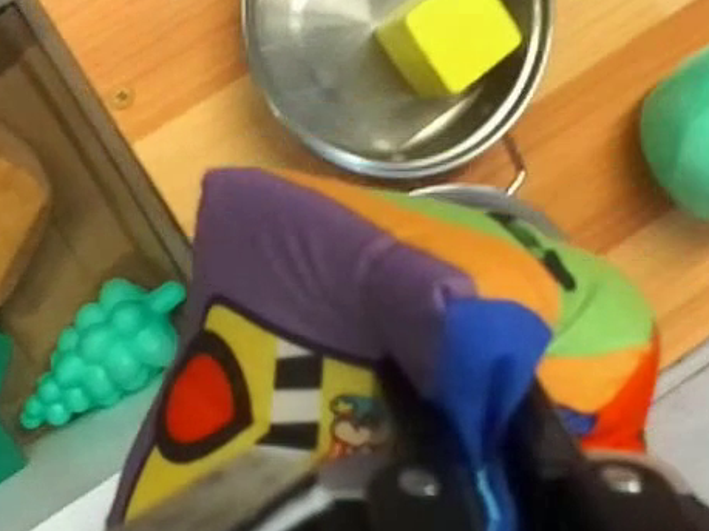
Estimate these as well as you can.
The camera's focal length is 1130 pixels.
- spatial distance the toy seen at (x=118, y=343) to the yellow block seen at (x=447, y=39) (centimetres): 15.9
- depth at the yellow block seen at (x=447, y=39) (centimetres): 34.6
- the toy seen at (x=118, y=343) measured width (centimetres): 3.5
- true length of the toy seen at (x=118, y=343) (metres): 0.073
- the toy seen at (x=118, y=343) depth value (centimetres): 41.2
